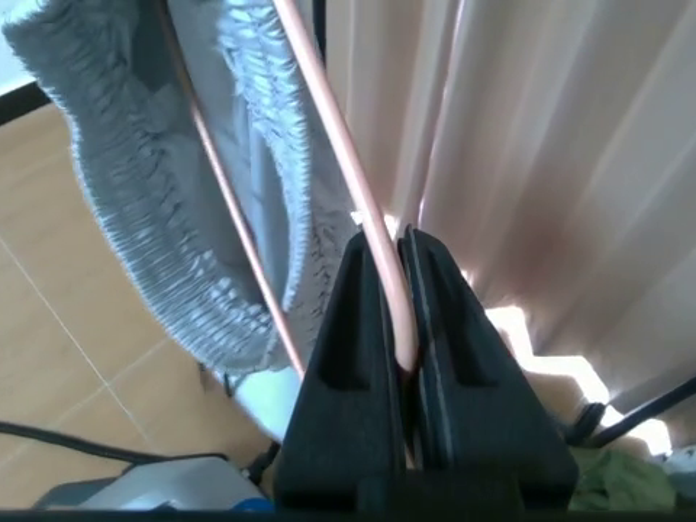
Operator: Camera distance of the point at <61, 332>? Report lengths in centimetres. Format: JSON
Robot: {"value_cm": 121.7}
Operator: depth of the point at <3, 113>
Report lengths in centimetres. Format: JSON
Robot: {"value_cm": 166.5}
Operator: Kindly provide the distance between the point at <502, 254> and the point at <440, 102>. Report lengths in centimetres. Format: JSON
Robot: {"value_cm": 36.3}
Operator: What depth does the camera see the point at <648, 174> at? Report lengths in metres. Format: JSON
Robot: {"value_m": 0.657}
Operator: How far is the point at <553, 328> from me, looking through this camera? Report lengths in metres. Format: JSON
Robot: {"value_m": 1.039}
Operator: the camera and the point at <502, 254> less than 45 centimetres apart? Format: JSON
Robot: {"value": false}
